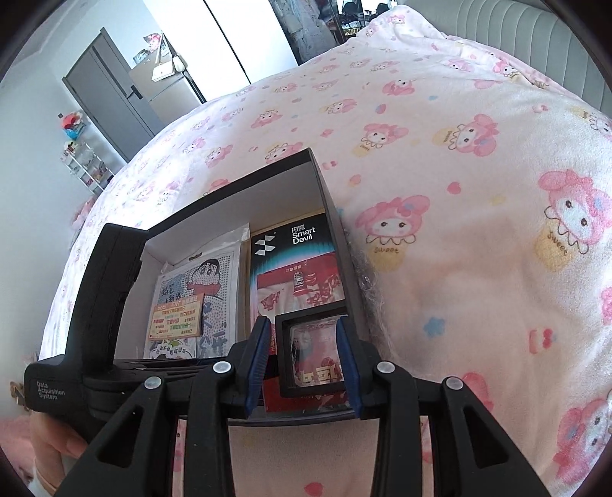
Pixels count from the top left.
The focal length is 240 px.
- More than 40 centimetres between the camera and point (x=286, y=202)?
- No
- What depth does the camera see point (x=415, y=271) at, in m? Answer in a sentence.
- Looking through the camera, point (x=415, y=271) is about 0.199 metres away.
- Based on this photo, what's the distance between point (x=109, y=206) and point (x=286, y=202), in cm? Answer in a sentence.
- The 3D distance between point (x=109, y=206) and point (x=286, y=202) comes to 95.1 centimetres.
